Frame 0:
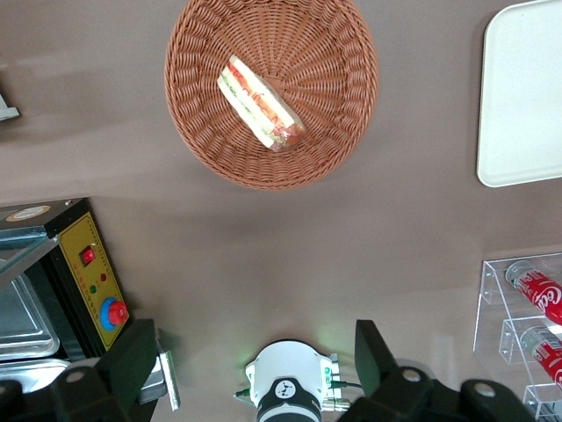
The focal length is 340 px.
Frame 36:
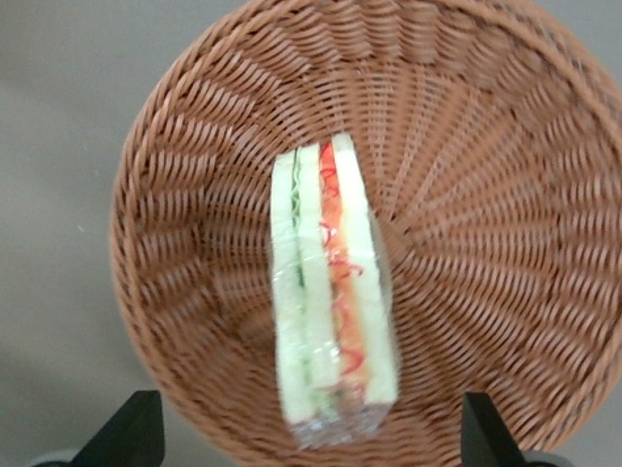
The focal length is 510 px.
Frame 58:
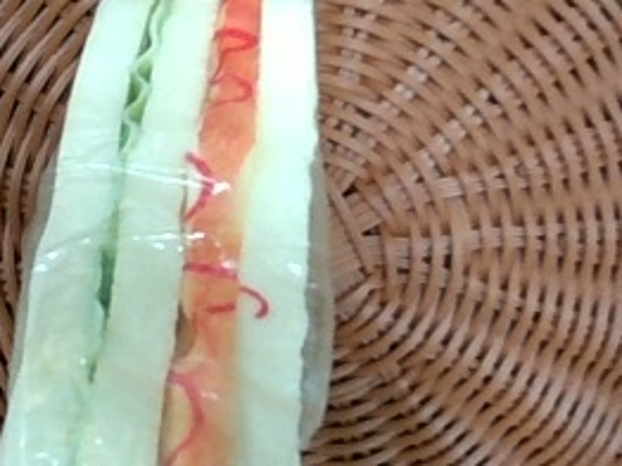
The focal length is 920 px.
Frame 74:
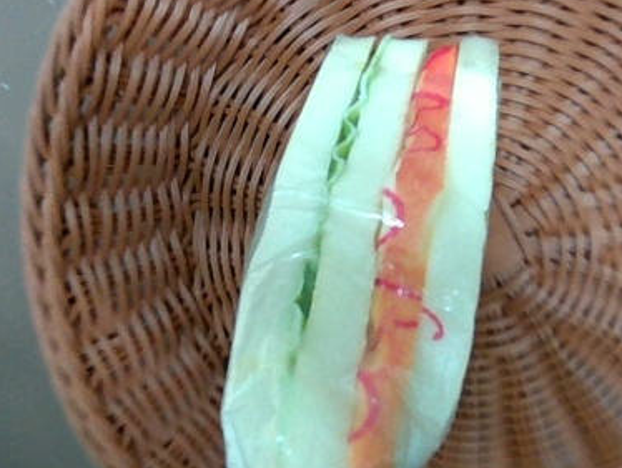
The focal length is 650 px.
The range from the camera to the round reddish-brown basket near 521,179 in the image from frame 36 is 289 millimetres.
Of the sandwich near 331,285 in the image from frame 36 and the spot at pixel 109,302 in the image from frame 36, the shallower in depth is the sandwich near 331,285 in the image from frame 36.
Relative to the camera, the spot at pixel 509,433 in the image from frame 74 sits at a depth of 236 millimetres.
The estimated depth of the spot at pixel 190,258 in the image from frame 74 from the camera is 255 millimetres.
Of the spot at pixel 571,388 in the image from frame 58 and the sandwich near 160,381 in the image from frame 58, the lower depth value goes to the sandwich near 160,381 in the image from frame 58.
